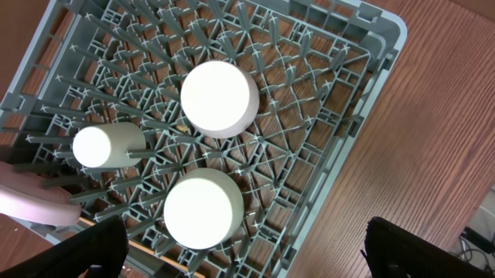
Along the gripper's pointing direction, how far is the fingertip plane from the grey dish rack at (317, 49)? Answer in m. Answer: About 0.372 m, forward only.
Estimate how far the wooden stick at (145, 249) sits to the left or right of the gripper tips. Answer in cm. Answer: 16.9 cm to the left, more or less.
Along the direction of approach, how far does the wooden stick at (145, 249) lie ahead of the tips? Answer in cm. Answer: Still 22.8 cm.
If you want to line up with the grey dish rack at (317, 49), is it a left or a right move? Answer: Going by the photo, right.
